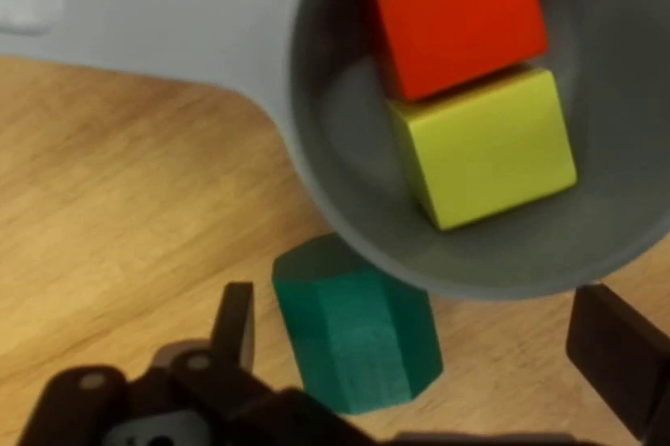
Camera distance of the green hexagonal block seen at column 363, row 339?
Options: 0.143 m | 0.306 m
0.143 m
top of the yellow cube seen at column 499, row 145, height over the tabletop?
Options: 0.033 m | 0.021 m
0.033 m
